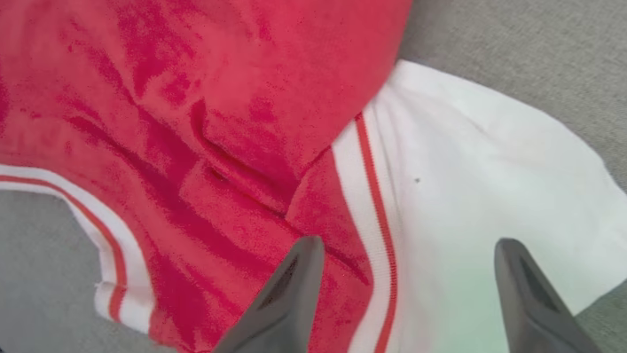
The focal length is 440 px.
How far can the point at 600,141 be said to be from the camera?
0.162 metres

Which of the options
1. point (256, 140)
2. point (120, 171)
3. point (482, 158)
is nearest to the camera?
point (482, 158)

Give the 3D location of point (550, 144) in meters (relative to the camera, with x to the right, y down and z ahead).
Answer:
(0.085, -0.012, 0.146)

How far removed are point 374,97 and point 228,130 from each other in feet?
0.187

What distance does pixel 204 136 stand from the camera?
188 mm

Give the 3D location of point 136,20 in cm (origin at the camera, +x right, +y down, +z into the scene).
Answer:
(-7.8, -7.0, 22.0)

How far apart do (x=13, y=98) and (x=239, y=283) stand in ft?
0.524

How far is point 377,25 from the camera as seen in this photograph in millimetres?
170

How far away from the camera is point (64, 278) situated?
23.6 cm

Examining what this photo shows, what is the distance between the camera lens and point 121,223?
0.661 feet

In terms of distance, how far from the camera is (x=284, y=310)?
0.085 meters

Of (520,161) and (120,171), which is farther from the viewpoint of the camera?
(120,171)

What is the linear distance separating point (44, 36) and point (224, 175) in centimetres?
13.1

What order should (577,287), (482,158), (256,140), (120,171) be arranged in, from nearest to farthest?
(577,287)
(482,158)
(256,140)
(120,171)

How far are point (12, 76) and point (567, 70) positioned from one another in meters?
0.268

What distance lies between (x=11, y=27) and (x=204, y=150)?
0.471ft

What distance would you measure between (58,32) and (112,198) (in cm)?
9.5

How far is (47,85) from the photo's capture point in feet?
0.791

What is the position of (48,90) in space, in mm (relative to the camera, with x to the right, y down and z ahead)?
(-126, -41, 240)

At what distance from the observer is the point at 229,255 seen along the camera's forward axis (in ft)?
0.589

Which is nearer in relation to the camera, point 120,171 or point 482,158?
point 482,158

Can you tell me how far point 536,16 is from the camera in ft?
0.621
